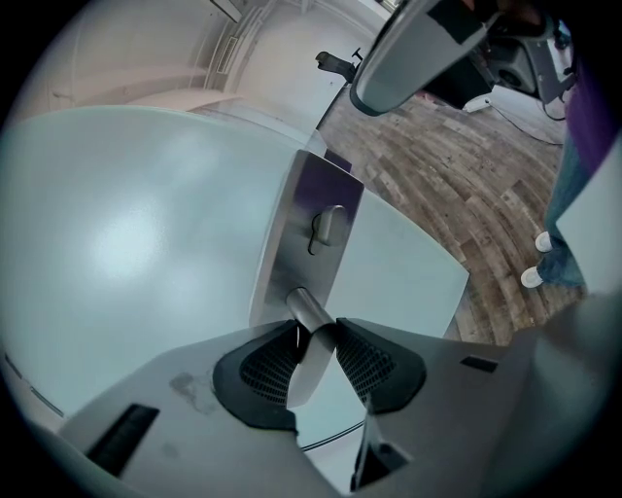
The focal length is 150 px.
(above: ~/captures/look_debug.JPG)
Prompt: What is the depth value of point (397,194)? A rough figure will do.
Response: Measured from the camera, point (397,194) is 1128 mm away.

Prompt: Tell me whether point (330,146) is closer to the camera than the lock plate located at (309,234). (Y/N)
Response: N.

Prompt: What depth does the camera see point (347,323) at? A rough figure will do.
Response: The camera's distance to point (347,323) comes out to 91 mm.

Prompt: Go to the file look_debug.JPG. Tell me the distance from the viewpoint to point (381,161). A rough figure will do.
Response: The distance between the lens and point (381,161) is 1364 mm.

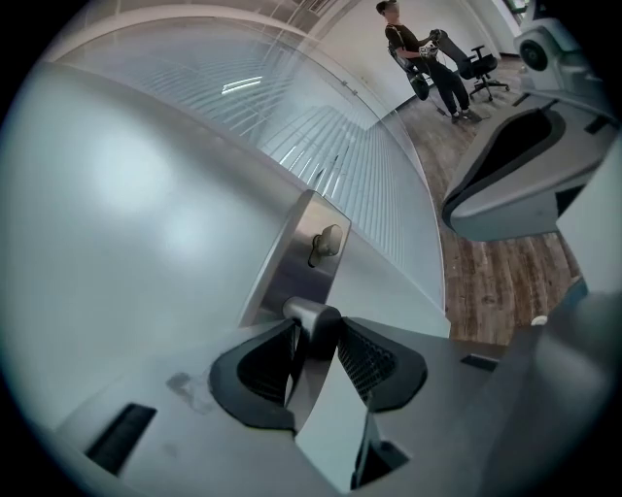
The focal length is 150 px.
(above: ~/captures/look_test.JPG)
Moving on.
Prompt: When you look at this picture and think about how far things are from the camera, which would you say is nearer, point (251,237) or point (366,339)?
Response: Of point (251,237) and point (366,339), nearest the camera position is point (366,339).

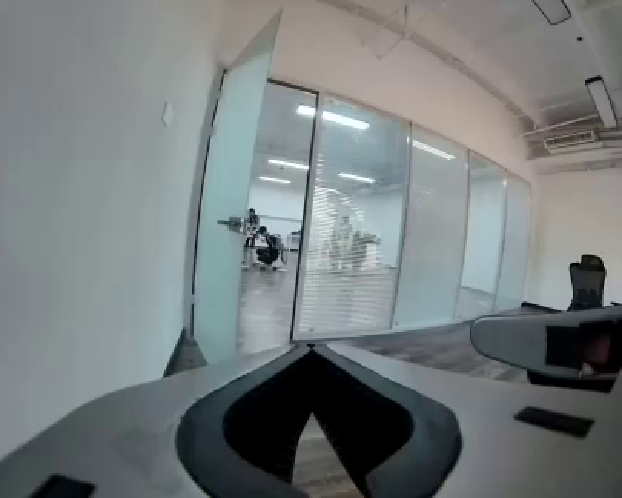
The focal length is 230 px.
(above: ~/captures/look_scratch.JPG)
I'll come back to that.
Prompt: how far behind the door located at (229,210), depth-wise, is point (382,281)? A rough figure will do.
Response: Compared with the door located at (229,210), point (382,281) is farther from the lens by 1109 mm.

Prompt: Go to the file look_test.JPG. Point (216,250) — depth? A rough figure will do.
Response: The depth of point (216,250) is 167 mm.

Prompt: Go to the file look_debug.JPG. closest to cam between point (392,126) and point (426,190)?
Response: Of point (426,190) and point (392,126), the one nearer the lens is point (426,190).

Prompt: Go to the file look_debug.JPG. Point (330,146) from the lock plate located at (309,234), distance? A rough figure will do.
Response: The estimated distance from the lock plate located at (309,234) to point (330,146) is 3251 mm.

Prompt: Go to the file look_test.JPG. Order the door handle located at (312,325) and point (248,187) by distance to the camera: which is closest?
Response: In the depth comparison of the door handle located at (312,325) and point (248,187), the closer one is the door handle located at (312,325).

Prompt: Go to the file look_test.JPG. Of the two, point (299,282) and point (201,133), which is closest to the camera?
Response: When point (299,282) and point (201,133) are compared by distance to the camera, the closer is point (299,282).

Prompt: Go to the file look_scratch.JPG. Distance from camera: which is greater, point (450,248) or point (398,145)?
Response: Given point (450,248) and point (398,145), the farther one from the lens is point (450,248).

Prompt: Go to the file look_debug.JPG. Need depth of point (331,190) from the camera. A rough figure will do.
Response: From the lens, point (331,190) is about 119 mm away.

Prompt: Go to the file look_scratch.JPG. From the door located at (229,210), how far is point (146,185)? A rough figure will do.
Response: Between the door located at (229,210) and point (146,185), the distance is 482 mm.

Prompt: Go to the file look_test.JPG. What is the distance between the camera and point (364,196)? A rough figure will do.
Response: Measured from the camera, point (364,196) is 383 mm away.

